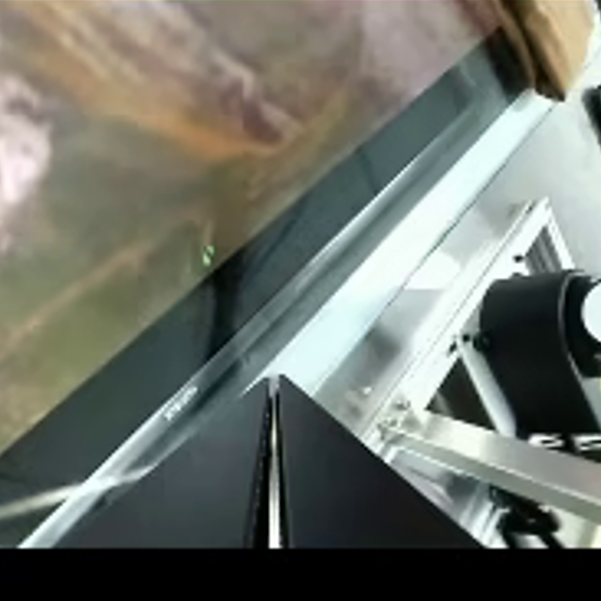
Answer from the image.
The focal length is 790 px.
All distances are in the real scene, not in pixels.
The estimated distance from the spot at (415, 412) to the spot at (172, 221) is 8.8 inches.
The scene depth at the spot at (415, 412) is 22.3 inches.
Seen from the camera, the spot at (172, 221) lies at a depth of 18.8 inches.
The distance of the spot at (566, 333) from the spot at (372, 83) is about 9.9 inches.
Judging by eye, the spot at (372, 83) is 25.4 inches from the camera.
